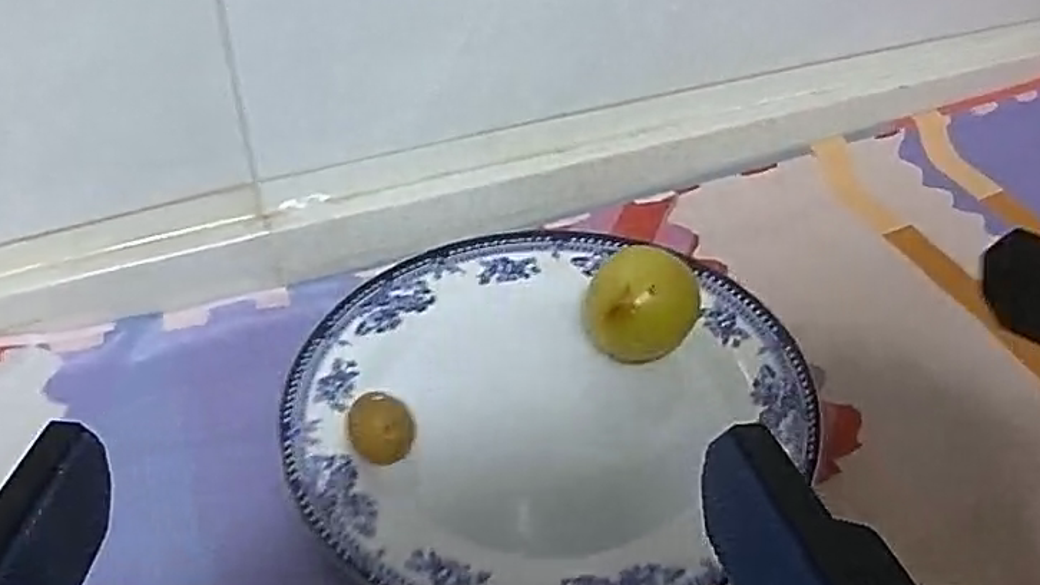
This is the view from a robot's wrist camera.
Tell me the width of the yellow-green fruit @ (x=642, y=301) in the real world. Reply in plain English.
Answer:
Roughly 0.051 m.
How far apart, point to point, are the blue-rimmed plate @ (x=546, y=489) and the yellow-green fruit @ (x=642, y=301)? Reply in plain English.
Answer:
Straight line: 0.085 m.
